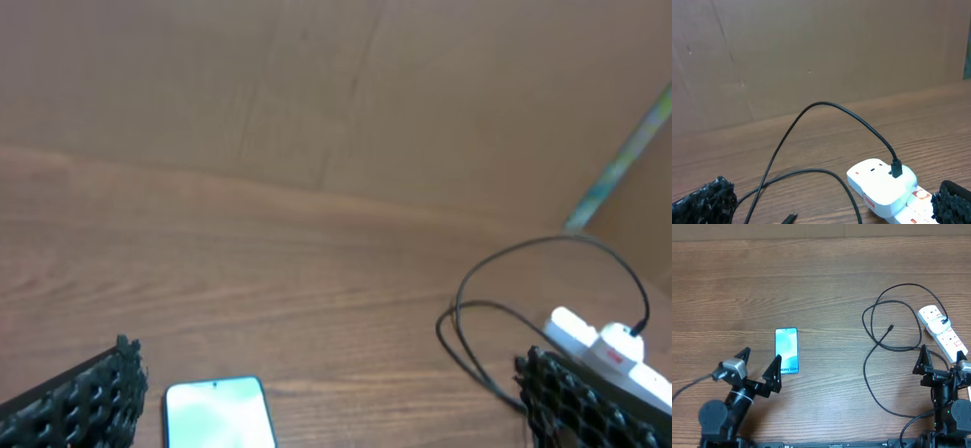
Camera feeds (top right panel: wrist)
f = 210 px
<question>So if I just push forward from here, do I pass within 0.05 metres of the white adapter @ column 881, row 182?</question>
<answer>Nope</answer>
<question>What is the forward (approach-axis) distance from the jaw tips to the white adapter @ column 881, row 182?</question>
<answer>Roughly 13.1 centimetres ahead of the tips.</answer>
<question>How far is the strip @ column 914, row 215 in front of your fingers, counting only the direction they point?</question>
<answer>I'd say 9.8 centimetres.</answer>
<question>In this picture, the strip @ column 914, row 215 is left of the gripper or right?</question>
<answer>My answer: right.</answer>
